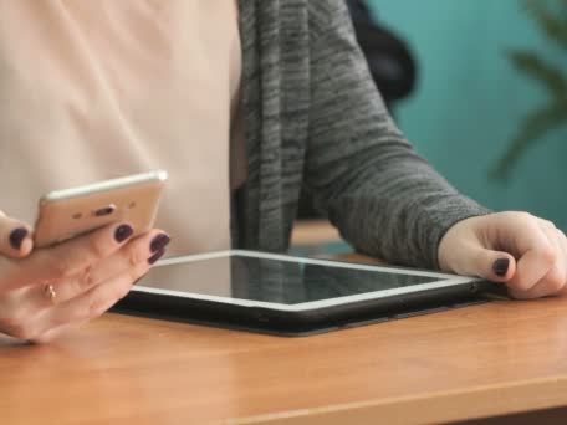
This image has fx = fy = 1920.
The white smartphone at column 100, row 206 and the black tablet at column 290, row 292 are 0.25 m apart.
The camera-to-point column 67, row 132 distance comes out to 1.63 m.
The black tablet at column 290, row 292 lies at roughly 1.36 m from the camera.
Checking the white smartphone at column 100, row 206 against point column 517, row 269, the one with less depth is the white smartphone at column 100, row 206.
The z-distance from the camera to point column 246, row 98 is 1.76 m.
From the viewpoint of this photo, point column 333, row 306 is 1.28 m away.
